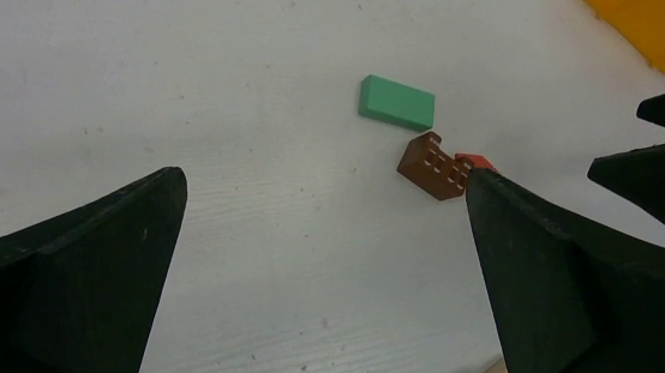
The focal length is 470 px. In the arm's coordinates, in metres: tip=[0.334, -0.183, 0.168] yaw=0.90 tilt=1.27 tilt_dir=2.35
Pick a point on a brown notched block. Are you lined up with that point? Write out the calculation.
Brown notched block: pixel (426, 167)
Going straight down, the gripper lands at: (227, 259)
Offset right in the picture ≈ 0.131 m
Offset up in the picture ≈ 0.068 m
Picture right, in the arm's axes = (cos(yaw), sin(yaw)) = (cos(0.90), sin(0.90)) = (0.622, 0.783)
Picture up, in the arm's axes = (-sin(yaw), cos(yaw)) = (-0.783, 0.622)
Move = offset right × picture right + offset up × picture up = 0.131 × (0.622, 0.783) + 0.068 × (-0.783, 0.622) = (0.028, 0.145) m
Target = tip + move = (0.334, -0.183) + (0.028, 0.145) = (0.362, -0.038) m
Length of the move = √(0.028² + 0.145²) = 0.148 m
Lined up (within 0.02 m)? 0.148 ≥ 0.02, so no
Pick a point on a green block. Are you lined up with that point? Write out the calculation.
Green block: pixel (385, 101)
Going straight down, the gripper lands at: (227, 259)
Offset right in the picture ≈ 0.104 m
Offset up in the picture ≈ 0.121 m
Picture right, in the arm's axes = (cos(yaw), sin(yaw)) = (cos(0.90), sin(0.90)) = (0.622, 0.783)
Picture up, in the arm's axes = (-sin(yaw), cos(yaw)) = (-0.783, 0.622)
Move = offset right × picture right + offset up × picture up = 0.104 × (0.622, 0.783) + 0.121 × (-0.783, 0.622) = (-0.030, 0.157) m
Target = tip + move = (0.334, -0.183) + (-0.030, 0.157) = (0.304, -0.026) m
Length of the move = √((-0.030)² + 0.157²) = 0.160 m
Lined up (within 0.02 m)? 0.160 ≥ 0.02, so no
